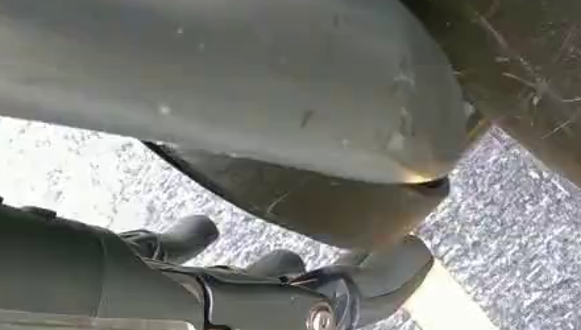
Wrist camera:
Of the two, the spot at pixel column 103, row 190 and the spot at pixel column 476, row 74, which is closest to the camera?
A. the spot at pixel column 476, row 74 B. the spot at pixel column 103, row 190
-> A
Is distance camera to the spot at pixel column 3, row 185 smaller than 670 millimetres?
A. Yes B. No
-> B
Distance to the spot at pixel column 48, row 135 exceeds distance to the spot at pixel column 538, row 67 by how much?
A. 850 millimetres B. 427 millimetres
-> A
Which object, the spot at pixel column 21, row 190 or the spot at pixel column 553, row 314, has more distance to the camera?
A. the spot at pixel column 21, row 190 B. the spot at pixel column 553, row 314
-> A
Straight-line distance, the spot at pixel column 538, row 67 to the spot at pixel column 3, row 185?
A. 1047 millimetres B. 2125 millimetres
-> A
